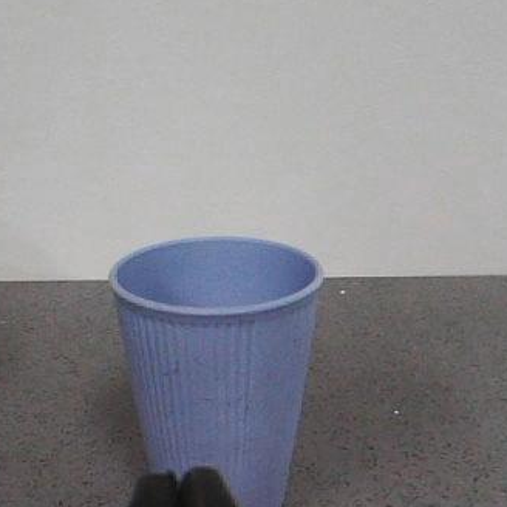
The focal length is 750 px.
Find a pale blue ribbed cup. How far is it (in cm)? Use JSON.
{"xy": [217, 311], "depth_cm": 25.2}
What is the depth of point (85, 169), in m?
0.542
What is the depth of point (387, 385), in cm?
41.7
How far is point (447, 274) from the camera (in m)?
0.555
